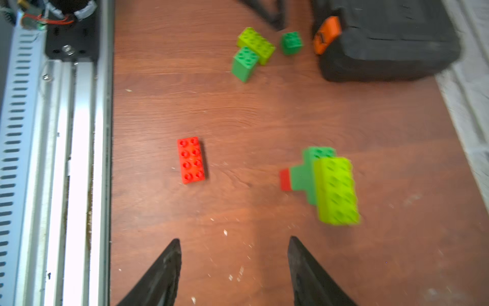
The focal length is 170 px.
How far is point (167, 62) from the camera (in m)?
0.30
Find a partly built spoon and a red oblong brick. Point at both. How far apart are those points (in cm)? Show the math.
Partly built spoon: pixel (325, 183), depth ≈ 18.1 cm
Red oblong brick: pixel (191, 159), depth ≈ 25.3 cm
Gap in the image plane ≈ 16.2 cm
Depth gap = 25.3 - 18.1 = 7.2 cm
Straight-line distance = √(gap in the image plane² + depth gap²) = √(16.2² + 7.2²) = 17.7 cm
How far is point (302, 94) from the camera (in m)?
0.33
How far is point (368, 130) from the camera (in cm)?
34.2
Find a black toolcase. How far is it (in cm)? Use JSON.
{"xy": [383, 39], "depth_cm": 29.5}
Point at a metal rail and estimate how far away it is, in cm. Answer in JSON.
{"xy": [52, 159], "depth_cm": 23.8}
